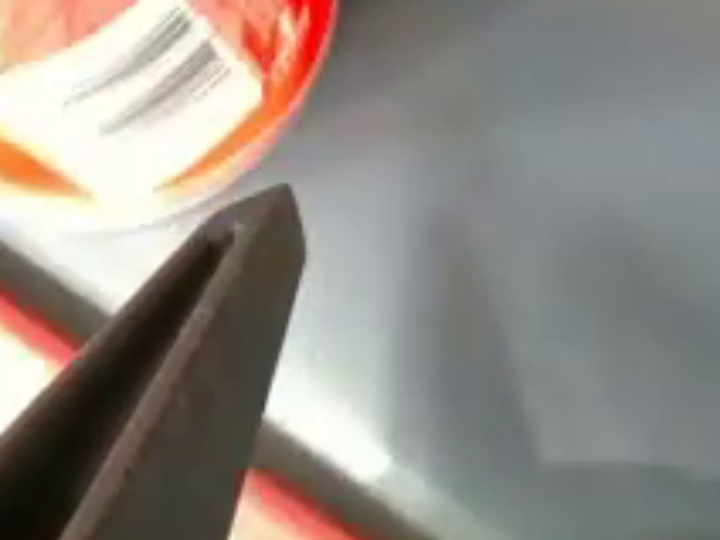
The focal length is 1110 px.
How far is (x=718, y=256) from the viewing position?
16.4 centimetres

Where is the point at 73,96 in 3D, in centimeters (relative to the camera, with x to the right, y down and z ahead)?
(-3.3, -2.1, 14.5)

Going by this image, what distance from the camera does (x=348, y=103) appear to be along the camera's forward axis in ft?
0.599

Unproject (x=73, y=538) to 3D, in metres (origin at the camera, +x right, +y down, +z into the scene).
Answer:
(-0.020, 0.019, 0.088)

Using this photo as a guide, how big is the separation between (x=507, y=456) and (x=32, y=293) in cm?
8.1

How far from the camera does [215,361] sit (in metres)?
0.111

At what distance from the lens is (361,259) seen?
0.573 ft

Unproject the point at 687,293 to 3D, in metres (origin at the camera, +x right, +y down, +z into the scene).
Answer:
(0.049, 0.004, 0.164)

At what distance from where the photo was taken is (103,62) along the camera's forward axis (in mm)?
142

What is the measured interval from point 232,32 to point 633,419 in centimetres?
7.7

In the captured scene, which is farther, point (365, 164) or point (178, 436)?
point (365, 164)

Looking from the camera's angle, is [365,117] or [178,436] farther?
[365,117]

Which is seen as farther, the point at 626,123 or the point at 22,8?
the point at 626,123

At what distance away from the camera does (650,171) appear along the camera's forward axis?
17.0cm

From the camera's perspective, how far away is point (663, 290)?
0.540 ft

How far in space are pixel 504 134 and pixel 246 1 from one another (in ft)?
0.150

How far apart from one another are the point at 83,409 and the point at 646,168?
100mm

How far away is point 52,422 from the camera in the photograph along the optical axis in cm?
9.8

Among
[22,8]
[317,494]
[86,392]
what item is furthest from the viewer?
[317,494]

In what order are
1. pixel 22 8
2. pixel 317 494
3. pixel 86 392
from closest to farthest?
1. pixel 86 392
2. pixel 22 8
3. pixel 317 494

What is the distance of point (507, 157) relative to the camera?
17.5cm

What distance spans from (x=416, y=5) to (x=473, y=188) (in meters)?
0.033
